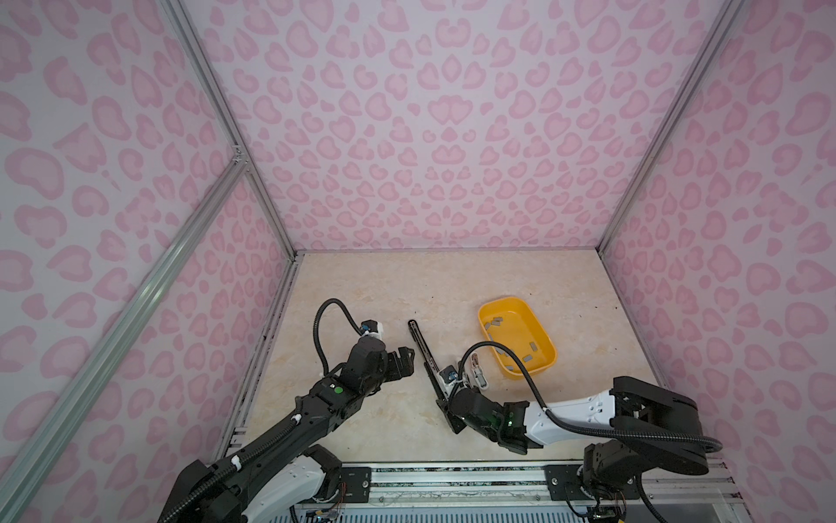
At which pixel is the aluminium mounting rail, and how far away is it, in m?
(517, 492), 0.737 m
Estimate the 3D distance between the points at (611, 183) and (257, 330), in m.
1.25
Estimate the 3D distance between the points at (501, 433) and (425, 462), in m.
0.25
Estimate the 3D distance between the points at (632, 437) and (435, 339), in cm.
61.9
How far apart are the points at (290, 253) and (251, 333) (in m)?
0.35
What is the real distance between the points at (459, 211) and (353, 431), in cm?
75.8
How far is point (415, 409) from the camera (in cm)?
86.0
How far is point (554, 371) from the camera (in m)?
0.92
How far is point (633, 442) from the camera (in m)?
0.43
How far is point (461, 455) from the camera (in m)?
0.79
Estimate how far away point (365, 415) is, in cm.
85.1
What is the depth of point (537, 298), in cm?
109.6
